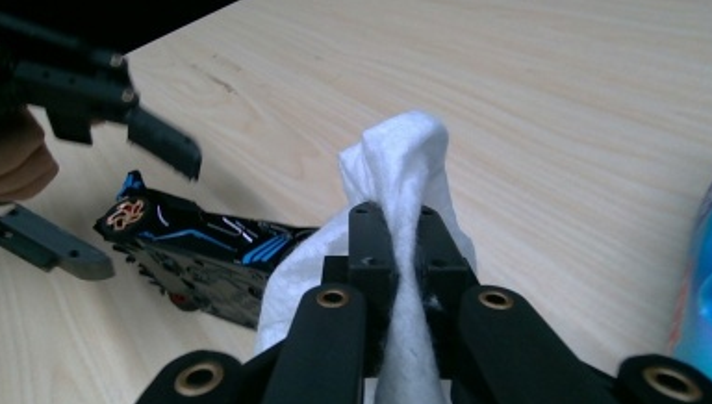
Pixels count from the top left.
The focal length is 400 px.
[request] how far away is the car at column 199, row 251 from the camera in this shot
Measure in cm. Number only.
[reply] 15.0
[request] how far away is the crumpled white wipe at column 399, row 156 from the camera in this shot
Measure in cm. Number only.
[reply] 10.5
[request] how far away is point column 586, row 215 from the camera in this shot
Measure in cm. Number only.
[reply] 20.7
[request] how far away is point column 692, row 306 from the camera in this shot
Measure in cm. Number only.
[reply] 12.7
